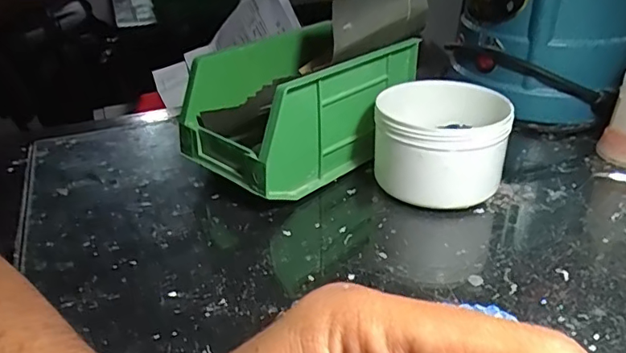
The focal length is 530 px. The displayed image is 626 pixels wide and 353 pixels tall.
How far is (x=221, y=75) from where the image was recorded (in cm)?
39.5

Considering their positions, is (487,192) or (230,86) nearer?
(487,192)

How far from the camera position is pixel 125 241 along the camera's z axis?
34.0 centimetres

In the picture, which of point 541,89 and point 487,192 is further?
point 541,89

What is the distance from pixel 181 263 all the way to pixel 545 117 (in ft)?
1.079

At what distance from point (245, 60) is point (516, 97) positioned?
0.237 metres

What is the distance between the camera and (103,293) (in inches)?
11.66

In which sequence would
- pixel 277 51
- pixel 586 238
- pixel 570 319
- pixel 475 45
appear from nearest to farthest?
pixel 570 319
pixel 586 238
pixel 277 51
pixel 475 45

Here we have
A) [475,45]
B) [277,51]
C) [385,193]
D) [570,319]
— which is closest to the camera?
[570,319]

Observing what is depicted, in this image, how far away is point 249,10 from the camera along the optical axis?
0.627 metres

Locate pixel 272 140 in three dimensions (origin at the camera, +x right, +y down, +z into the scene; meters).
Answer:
(-0.026, -0.023, 0.335)

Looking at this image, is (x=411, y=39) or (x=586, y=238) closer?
(x=586, y=238)

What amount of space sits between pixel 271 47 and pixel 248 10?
0.754 feet

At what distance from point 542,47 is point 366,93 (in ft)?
0.541

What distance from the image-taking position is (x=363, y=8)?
383mm

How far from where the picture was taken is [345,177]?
402 mm

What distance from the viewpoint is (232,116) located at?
406 millimetres

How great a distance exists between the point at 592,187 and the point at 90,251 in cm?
34.8

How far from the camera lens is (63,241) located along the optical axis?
342mm

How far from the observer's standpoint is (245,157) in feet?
1.179

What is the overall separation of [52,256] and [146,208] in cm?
6.8

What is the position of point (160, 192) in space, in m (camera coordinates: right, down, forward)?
(-0.114, 0.012, 0.393)

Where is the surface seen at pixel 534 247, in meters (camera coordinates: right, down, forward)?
(0.136, 0.044, 0.323)
